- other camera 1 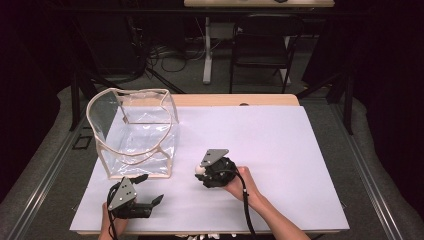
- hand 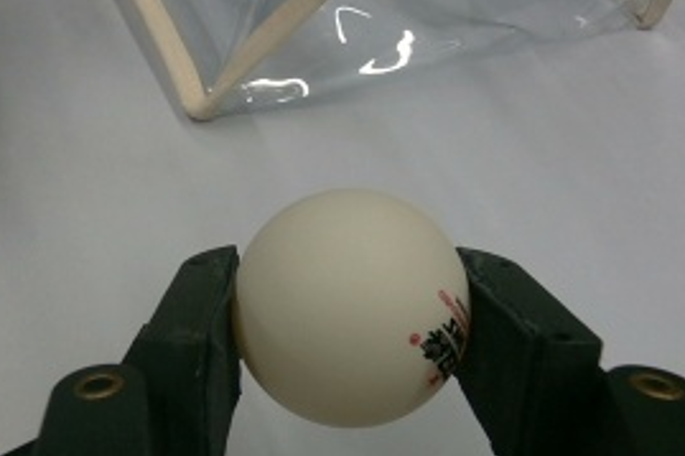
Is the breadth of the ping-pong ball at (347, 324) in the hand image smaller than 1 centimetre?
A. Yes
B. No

B

